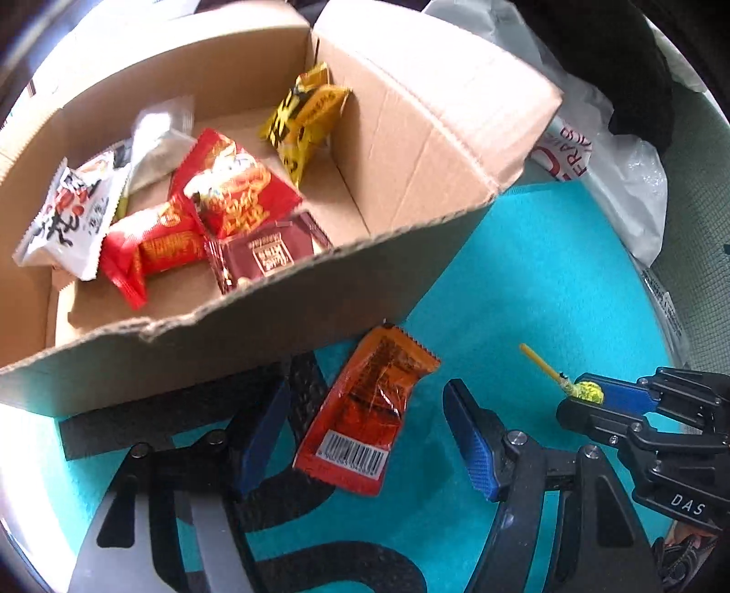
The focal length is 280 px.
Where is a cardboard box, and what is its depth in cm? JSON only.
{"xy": [439, 126], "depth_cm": 7.8}
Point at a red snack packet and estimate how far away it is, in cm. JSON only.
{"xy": [346, 447], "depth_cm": 10.8}
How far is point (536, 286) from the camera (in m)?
0.170
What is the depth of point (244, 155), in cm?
13.4
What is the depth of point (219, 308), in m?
0.042
